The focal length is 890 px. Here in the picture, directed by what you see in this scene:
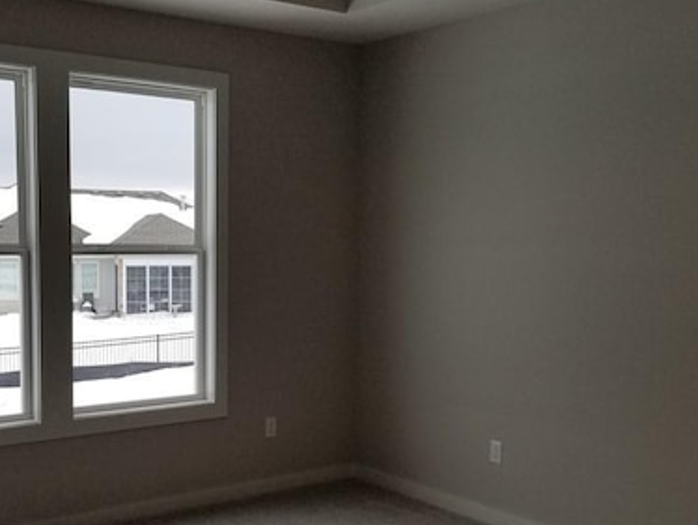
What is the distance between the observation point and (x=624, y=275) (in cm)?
392

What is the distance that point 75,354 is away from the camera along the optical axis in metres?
4.26

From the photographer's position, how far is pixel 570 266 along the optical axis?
414 cm

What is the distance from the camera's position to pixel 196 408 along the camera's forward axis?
182 inches

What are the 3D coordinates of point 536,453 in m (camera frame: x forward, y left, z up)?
(4.29, -0.90, -0.92)

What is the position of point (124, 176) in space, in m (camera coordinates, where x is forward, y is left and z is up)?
(4.46, 1.14, 0.43)

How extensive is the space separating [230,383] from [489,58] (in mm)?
2142

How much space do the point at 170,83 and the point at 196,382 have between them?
61.8 inches

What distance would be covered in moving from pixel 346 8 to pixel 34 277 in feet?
6.55

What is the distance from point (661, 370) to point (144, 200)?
2.61 meters

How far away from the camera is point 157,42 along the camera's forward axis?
4.42m

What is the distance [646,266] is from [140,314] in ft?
8.06

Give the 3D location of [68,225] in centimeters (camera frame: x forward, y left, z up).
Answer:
(416, 134, 18)

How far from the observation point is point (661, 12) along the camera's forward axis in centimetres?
379

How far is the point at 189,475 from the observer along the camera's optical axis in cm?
459

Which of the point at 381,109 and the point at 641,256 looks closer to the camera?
the point at 641,256

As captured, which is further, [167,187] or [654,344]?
[167,187]

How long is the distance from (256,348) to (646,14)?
2510 mm

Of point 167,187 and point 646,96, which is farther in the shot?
point 167,187

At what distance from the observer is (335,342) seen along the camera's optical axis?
520 cm

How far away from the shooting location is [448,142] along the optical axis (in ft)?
15.5
